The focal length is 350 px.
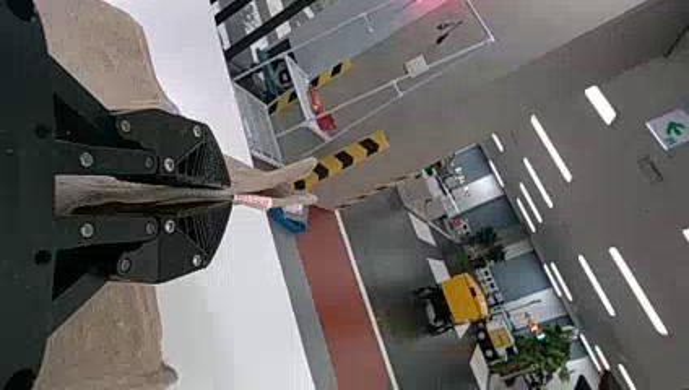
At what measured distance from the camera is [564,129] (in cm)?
495.3

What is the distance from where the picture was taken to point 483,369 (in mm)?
6734

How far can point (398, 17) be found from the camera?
2.378 metres

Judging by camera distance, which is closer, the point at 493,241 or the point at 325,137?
the point at 325,137

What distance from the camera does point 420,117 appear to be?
2187mm

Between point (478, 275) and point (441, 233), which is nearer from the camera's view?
point (441, 233)

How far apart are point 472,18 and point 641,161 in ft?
8.008

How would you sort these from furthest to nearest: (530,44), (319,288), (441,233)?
(441,233) > (319,288) > (530,44)

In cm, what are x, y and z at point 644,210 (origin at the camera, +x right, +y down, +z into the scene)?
(319.3, 18.4, 378.9)

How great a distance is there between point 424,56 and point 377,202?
299.2 centimetres

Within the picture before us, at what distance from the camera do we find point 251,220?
0.517 m

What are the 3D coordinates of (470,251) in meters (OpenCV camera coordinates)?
(4.830, 2.309, 14.116)

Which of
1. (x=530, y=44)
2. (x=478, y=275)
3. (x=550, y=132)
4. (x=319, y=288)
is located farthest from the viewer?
(x=478, y=275)

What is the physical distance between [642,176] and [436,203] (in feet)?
17.245

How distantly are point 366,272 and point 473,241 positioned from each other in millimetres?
11788

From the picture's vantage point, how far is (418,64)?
2253 mm

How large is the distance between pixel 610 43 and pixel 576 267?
7.836 metres

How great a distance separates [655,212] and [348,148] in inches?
134.23

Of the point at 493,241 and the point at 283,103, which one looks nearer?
the point at 283,103

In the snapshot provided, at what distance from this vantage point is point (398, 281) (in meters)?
4.279

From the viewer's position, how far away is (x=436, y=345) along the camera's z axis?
4510 mm

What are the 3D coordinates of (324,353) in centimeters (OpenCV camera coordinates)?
(-15.6, 97.1, 213.4)

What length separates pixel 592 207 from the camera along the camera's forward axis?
5378mm
